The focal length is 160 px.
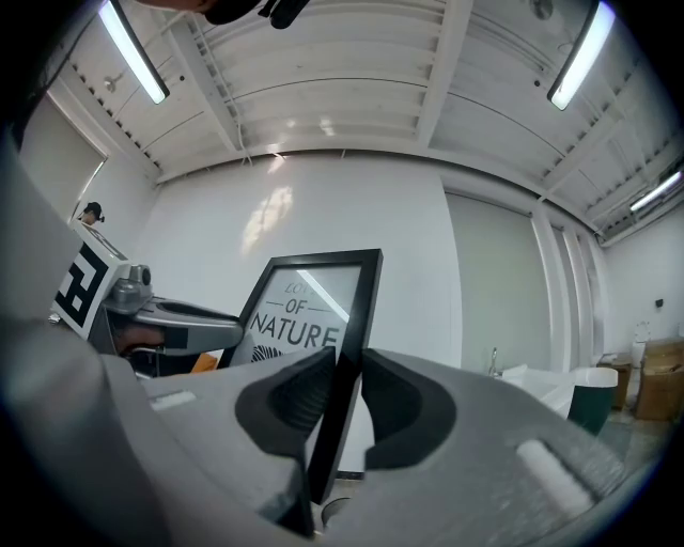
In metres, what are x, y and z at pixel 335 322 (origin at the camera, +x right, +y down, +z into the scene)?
(-0.008, 0.042, 0.119)

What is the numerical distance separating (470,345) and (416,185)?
1483 millimetres

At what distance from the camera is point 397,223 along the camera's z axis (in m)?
1.23

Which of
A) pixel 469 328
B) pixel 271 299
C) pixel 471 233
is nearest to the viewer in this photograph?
pixel 271 299

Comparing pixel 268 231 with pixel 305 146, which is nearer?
pixel 268 231

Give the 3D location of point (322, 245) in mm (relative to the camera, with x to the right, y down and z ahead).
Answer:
(-181, -167, 1201)

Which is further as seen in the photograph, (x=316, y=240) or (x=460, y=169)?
(x=460, y=169)

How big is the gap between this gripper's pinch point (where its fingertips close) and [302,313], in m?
0.04

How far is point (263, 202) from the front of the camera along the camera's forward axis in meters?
1.36

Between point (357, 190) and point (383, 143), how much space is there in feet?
1.88

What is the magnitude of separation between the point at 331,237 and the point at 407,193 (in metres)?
0.79

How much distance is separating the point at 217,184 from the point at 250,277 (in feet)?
4.58

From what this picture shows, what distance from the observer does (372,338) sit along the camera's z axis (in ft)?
3.27

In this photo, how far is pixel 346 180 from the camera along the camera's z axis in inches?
54.55

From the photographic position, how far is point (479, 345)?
3.422 feet

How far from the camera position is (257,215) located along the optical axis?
1325mm

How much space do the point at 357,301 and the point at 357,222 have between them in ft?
3.89

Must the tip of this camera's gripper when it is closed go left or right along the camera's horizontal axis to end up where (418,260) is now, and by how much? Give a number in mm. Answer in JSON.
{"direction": "right", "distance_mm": 542}

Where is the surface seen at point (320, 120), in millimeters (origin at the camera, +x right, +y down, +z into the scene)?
(-254, -1436, 1238)

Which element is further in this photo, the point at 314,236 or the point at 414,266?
the point at 314,236

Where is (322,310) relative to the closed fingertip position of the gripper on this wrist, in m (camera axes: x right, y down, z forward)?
(-0.012, -0.018, 0.020)

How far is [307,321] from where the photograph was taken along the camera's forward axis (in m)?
0.13

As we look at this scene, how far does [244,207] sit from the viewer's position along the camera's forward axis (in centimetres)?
136.2

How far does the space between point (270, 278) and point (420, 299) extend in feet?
3.59

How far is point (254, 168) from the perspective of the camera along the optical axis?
1532 millimetres

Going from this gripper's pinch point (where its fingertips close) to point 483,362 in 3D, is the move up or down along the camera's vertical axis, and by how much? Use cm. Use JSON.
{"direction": "down", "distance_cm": 75.9}

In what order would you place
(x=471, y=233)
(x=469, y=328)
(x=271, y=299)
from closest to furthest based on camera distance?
(x=271, y=299), (x=469, y=328), (x=471, y=233)
